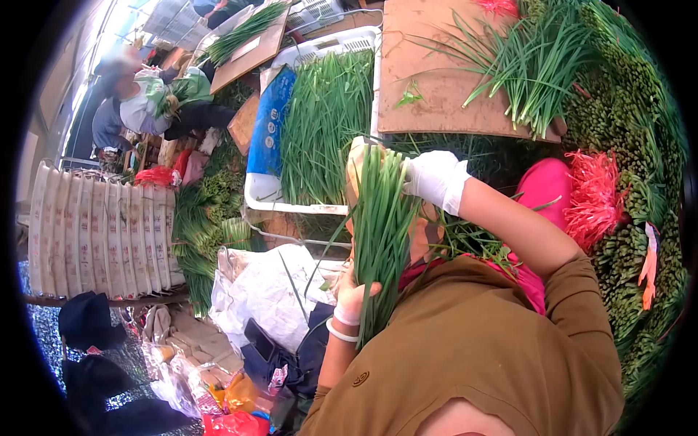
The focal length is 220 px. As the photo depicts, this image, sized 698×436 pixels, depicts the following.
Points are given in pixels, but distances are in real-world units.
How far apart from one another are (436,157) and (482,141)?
19.81 inches

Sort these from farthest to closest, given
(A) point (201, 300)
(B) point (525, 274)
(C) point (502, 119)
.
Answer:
(A) point (201, 300) > (C) point (502, 119) > (B) point (525, 274)

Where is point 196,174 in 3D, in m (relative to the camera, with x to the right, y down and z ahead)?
(-1.041, -0.288, 1.151)

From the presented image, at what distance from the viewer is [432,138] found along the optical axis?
68.0cm

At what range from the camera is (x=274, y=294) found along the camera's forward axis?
60.0 cm

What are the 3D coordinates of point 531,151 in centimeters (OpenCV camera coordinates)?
(61.4, -23.6, 58.1)

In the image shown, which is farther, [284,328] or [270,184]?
[270,184]

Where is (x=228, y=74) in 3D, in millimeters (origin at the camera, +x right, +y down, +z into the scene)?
(-578, -649, 724)

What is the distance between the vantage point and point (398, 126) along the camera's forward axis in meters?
0.482

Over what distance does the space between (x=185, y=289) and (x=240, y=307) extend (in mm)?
889

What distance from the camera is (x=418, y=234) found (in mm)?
435

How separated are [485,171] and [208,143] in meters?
1.537

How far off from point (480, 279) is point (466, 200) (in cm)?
15.3

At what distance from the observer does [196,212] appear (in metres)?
1.057

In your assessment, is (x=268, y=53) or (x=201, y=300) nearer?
(x=268, y=53)

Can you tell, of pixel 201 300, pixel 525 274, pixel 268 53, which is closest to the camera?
pixel 525 274

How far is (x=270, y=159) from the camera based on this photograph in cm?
78.6

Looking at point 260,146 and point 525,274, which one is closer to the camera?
point 525,274

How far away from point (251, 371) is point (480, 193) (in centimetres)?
84.1

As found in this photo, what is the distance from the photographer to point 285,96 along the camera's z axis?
2.653ft

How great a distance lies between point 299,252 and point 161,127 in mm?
1113

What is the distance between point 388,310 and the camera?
375 millimetres

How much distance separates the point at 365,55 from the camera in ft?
2.233
